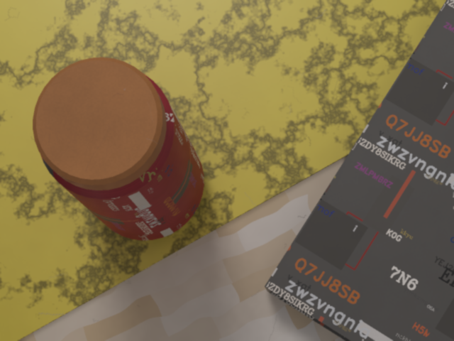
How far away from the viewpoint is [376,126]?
2.135 feet

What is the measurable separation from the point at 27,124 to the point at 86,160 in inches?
6.30

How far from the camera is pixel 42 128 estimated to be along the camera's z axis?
54.6 cm

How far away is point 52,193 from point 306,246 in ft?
0.466

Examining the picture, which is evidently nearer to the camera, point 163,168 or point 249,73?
point 163,168

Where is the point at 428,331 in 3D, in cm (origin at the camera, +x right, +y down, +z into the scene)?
(9.9, 7.9, 62.6)

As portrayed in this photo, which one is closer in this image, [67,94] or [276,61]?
[67,94]

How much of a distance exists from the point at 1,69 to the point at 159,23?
91 millimetres

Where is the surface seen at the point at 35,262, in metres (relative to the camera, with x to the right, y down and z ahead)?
(-0.102, 0.049, 0.675)

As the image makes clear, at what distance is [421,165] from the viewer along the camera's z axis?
0.644 meters

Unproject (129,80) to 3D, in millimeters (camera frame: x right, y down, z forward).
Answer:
(-42, -39, 547)

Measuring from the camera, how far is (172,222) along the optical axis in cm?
64.2

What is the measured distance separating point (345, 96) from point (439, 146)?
61mm

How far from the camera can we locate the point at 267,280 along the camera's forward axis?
662 mm

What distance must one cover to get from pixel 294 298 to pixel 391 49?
147mm

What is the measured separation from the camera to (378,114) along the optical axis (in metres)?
0.652

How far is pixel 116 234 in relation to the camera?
67.4 cm

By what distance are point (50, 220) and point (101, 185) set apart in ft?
0.478

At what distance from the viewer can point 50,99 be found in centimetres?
54.9

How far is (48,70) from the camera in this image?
2.288 ft
